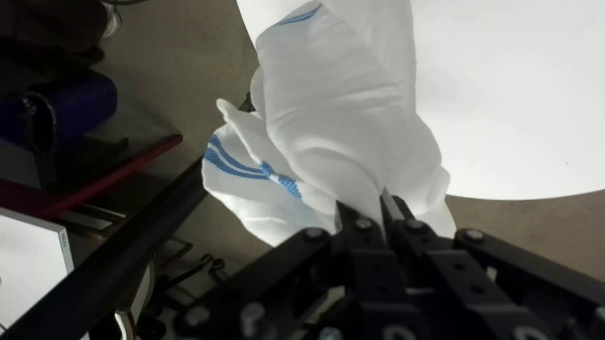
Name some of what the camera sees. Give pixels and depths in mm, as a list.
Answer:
- cloth (340, 99): 166 mm

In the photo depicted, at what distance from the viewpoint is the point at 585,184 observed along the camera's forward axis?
62.5 centimetres

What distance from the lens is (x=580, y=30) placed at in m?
0.518

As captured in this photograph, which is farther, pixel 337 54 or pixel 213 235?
pixel 213 235

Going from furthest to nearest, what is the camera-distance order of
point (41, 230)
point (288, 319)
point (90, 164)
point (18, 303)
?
point (90, 164) → point (18, 303) → point (41, 230) → point (288, 319)

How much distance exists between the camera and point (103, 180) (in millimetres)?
1313

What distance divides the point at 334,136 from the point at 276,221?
51 mm

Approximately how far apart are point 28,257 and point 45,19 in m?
0.815

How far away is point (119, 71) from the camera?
5.345 feet

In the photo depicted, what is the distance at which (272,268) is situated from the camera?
103 mm

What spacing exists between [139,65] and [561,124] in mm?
1610

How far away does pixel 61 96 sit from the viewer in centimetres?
139.3

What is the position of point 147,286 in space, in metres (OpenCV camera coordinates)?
(-0.594, 0.439, 1.323)

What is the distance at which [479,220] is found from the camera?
1516 mm

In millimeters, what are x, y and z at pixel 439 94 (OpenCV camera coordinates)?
(238, -135, 607)

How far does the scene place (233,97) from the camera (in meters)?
1.566

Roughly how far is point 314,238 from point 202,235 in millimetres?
2070

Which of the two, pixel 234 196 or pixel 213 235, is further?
pixel 213 235
